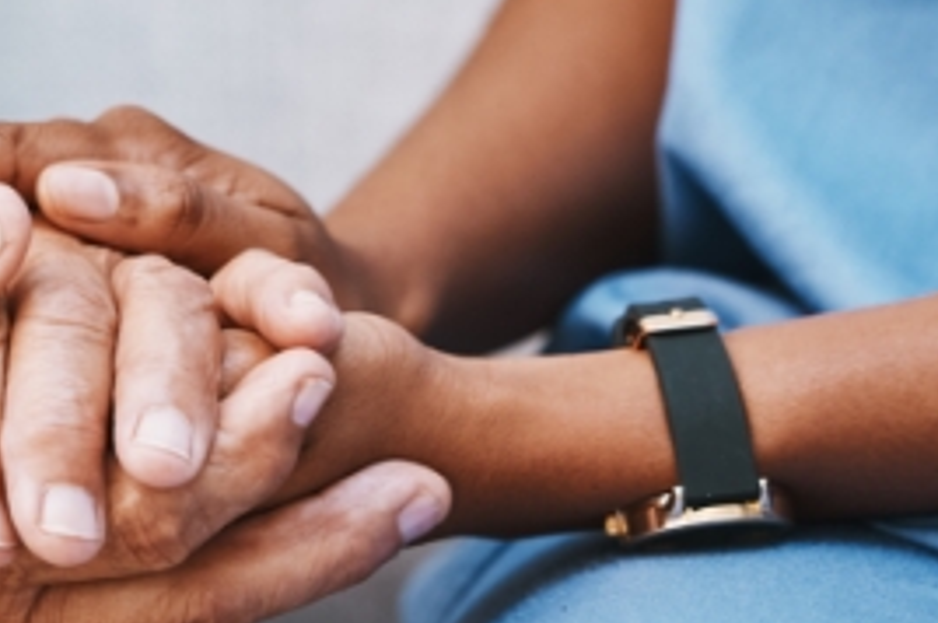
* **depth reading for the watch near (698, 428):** 22.7 inches
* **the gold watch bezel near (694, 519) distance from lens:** 22.6 inches
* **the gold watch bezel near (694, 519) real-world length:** 1.5 inches
